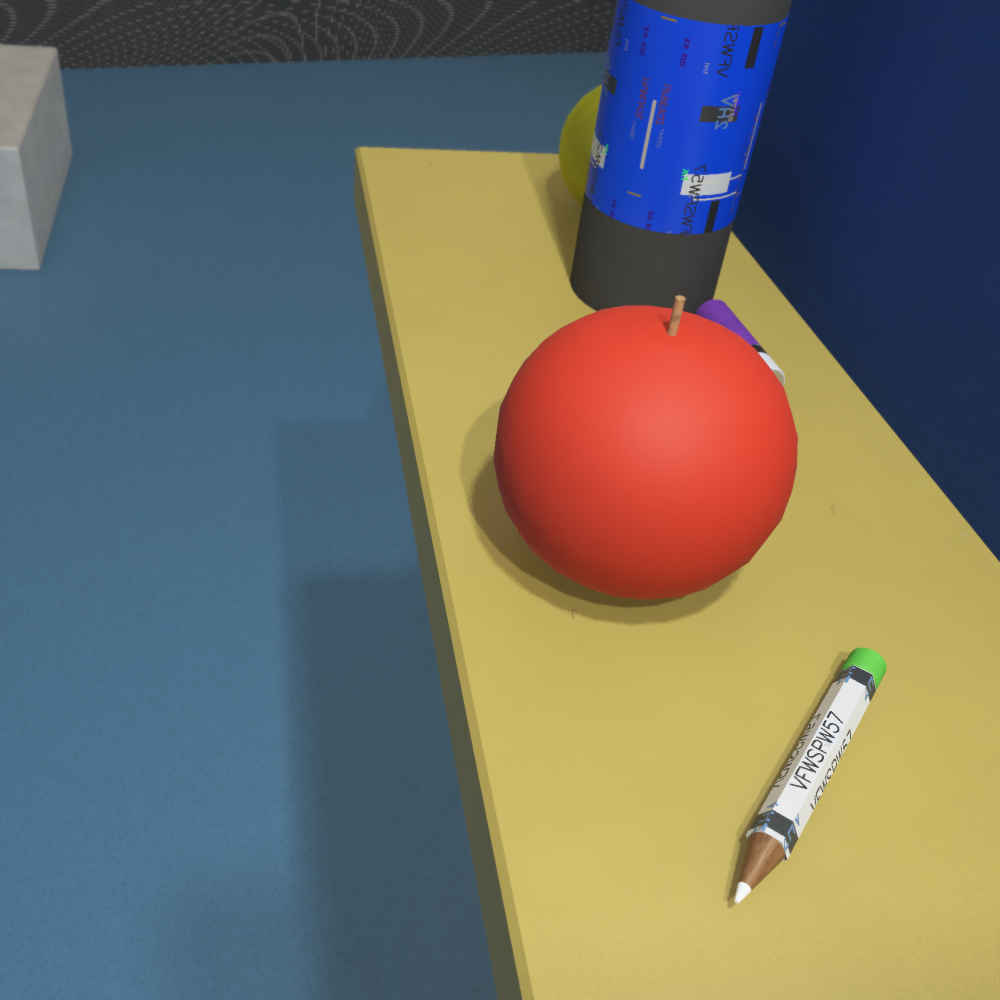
Operator: What is the true 3D distance from pixel (552, 127) to pixel (706, 490)? Report lengths in millimeters. No need to be exact. Tell me briefly.
Robot: Close to 2876 millimetres.
Operator: For this image, determine the depth of pixel (286, 385). Report lengths in millimeters. No need to be exact. Tell me briefly.
Robot: Somewhere near 1879 millimetres.
Operator: Which has more distance from the camera: the pencil at pixel (809, 768) or pixel (552, 127)? Tell me briefly.
Robot: That would be pixel (552, 127).
Operator: Need to know the nearer one: pixel (803, 434) or pixel (590, 409). Tell me briefly.
Robot: Pixel (590, 409) is nearer the lens.
Operator: For this image, determine the depth of pixel (607, 318). Report lengths in millimeters. No need to be exact. Tell me briefly.
Robot: Approximately 284 millimetres.
Operator: Guess how far pixel (706, 490) is from the lens. Report lengths in millimeters. No need to be exact. Tell me briefly.
Robot: Pixel (706, 490) sits about 262 millimetres away.
Operator: How far away does pixel (755, 426) sit from the point where this was shot? Report lengths in millimeters. No need to be exact. Tell me briefly.
Robot: 268 millimetres, roughly.
Operator: How far are pixel (590, 409) and the pencil at pixel (809, 768) from each other? Report lengths in millimeters. No need to be exact. Tell me briefly.
Robot: I'd say 100 millimetres.
